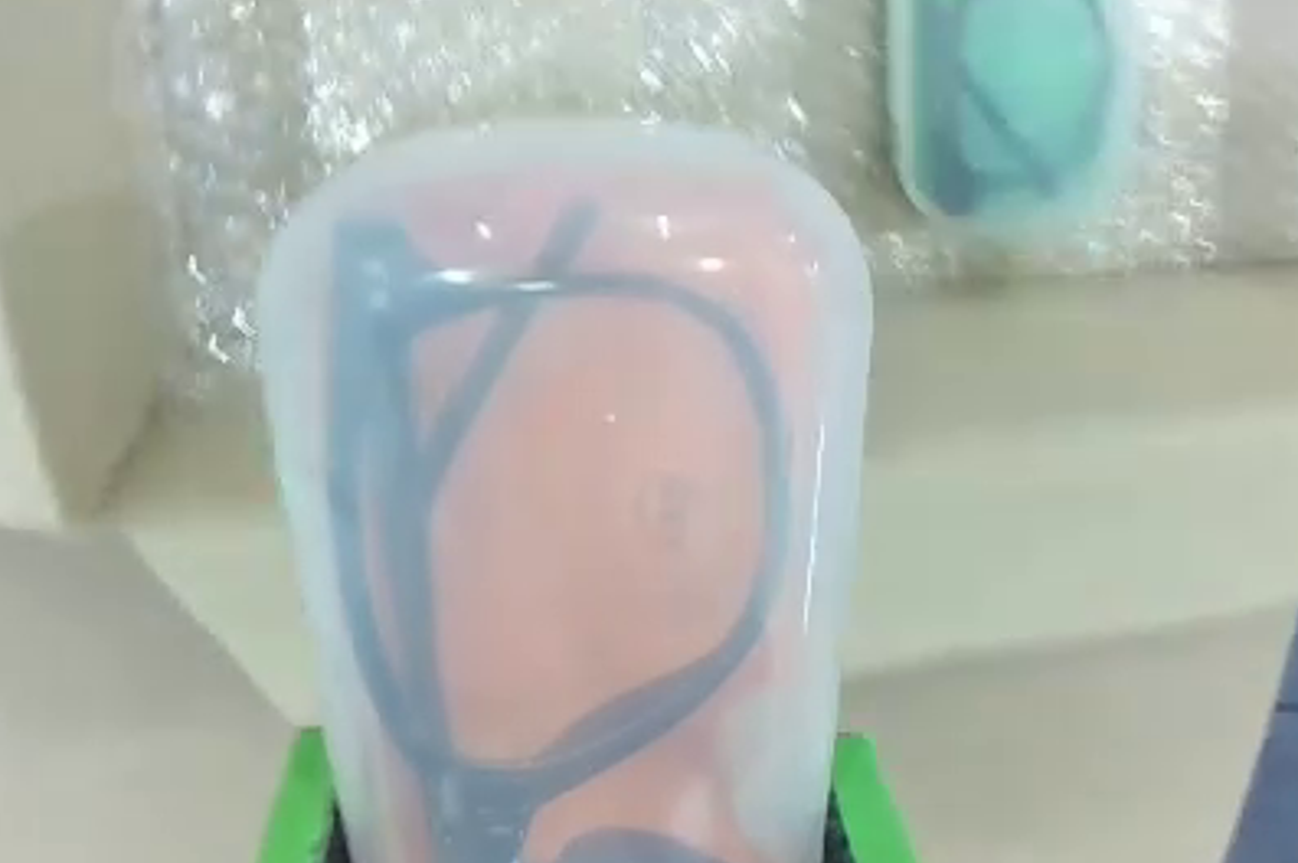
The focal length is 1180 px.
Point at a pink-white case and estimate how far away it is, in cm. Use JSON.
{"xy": [567, 642], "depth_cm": 11.5}
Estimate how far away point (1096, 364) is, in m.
0.269
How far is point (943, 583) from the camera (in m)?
0.295
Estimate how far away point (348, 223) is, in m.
0.104
